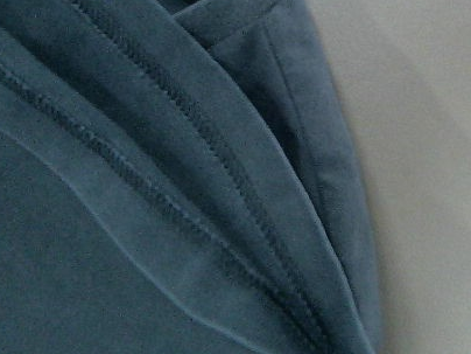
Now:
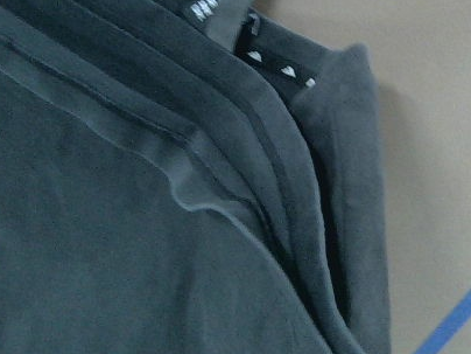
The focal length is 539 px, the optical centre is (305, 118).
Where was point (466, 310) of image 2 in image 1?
out of view
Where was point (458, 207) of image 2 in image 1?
out of view
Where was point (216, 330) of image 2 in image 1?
out of view
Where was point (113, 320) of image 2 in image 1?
out of view
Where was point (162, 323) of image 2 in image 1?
out of view
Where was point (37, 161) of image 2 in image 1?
out of view
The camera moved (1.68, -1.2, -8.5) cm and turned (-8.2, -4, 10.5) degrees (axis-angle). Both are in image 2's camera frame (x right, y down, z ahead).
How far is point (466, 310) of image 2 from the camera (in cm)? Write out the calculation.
In image 1: out of view, so can't triangulate
Depth by eye ~ 29.1 cm
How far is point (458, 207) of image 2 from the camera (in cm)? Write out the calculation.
In image 1: out of view, so can't triangulate
Depth by eye ~ 28.1 cm
